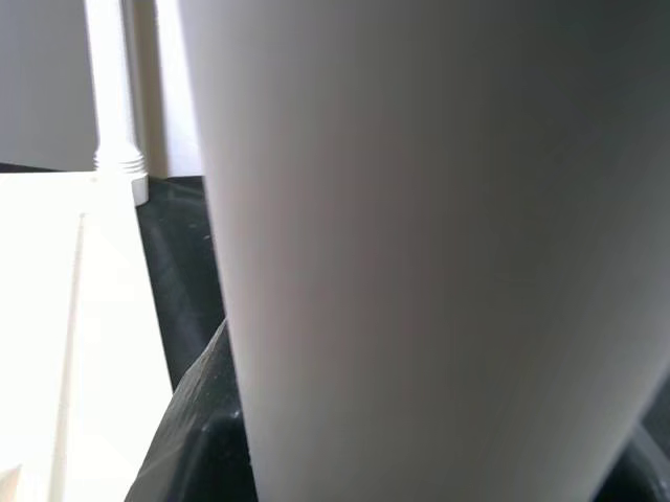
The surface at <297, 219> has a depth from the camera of 48 millimeters.
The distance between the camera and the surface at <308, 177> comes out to 46 millimeters.
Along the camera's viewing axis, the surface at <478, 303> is 48 millimeters out.
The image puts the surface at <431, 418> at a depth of 57 millimeters.
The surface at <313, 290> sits 51 millimeters from the camera.
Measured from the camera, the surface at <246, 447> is 62 millimeters away.
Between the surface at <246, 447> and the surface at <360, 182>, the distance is 43 millimeters.
